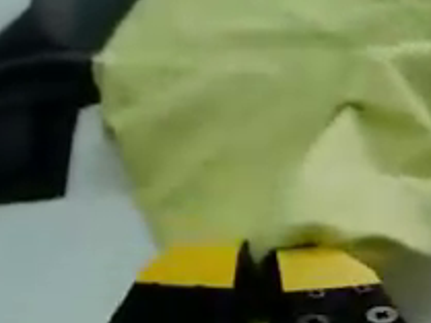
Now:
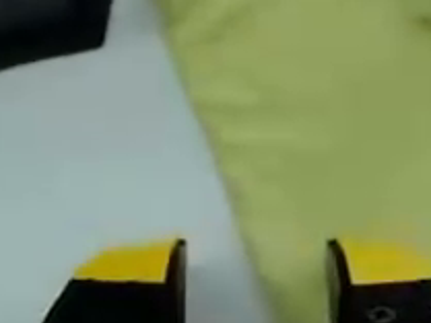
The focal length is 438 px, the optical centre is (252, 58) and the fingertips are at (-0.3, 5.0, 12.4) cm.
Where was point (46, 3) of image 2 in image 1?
[7, 148]
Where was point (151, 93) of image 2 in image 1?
[108, 241]
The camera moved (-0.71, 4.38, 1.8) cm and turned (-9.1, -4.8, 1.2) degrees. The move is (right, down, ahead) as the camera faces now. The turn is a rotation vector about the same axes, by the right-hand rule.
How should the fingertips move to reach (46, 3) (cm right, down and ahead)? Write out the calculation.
In image 1: (7, 148)
Lens distortion: too large to triangulate
Depth ≈ 20.5 cm
Right of the camera ≈ -10.5 cm
Down from the camera ≈ -2.8 cm
Offset = (right, down, depth) - fingertips = (-10.5, -2.8, 20.5) - (-0.3, 5.0, 12.4) = (-10.2, -7.8, 8.1) cm
Would the fingertips close on that exact spot? no
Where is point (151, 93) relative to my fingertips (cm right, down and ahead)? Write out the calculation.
In image 1: (108, 241)
Lens distortion: too large to triangulate
Depth ≈ 19.0 cm
Right of the camera = (x - centre x) * depth / focal length = (151 - 252) * 19.0 / 438 = -4.4 cm
Down from the camera = (y - centre y) * depth / focal length = (93 - 58) * 19.0 / 438 = 1.5 cm
Offset = (right, down, depth) - fingertips = (-4.4, 1.5, 19.0) - (-0.3, 5.0, 12.4) = (-4.1, -3.5, 6.6) cm
Would the fingertips close on that exact spot? no
